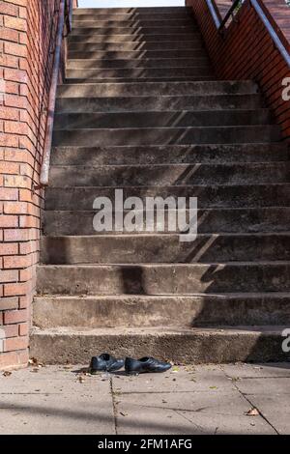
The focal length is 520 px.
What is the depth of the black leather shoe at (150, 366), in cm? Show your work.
Opposite edges: (124, 365), (171, 364)
Physical span across the view ≈ 30.0 cm
Span in the image = √((171 - 124)² + (365 - 364)²) = 47 px
Depth = focal length · physical span / span in the image = 520 · 30.0 / 47 = 331.9 cm
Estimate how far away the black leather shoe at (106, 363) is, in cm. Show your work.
Opposite edges: (89, 363), (124, 362)
Physical span across the view ≈ 22.0 cm
Span in the image = √((124 - 89)² + (363 - 362)²) = 35 px
Depth = focal length · physical span / span in the image = 520 · 22.0 / 35 = 326.9 cm
